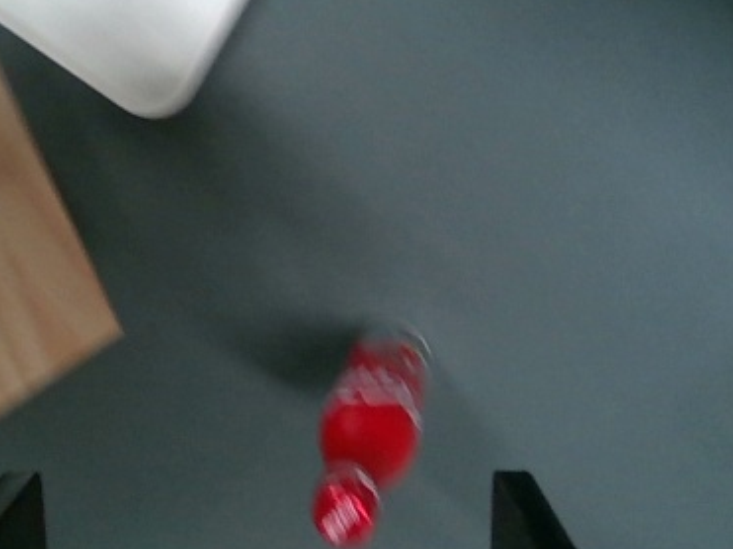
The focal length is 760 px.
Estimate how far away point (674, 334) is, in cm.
46.6
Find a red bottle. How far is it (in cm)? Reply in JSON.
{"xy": [370, 423], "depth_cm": 38.3}
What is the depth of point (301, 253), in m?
0.510
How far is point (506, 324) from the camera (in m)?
0.489
